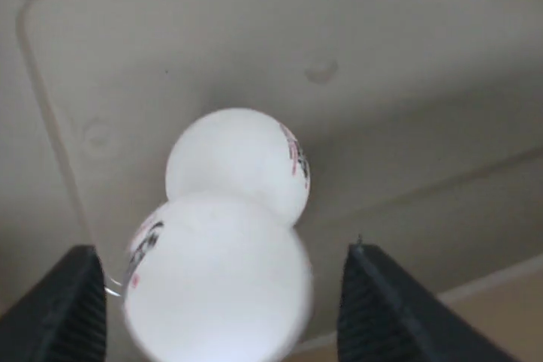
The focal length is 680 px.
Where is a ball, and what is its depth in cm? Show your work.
Location: (235, 152)
Edges: (174, 146), (309, 175)
Span in the image = sqrt((309 - 174)^2 + (175 - 146)^2) = 138 px
Physical span ≈ 3.7 cm
Depth = focal length * physical span / span in the image = 680 * 3.7 / 138 = 18.2 cm
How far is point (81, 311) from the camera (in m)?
0.098
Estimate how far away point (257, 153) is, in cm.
17.2
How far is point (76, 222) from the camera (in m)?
0.205
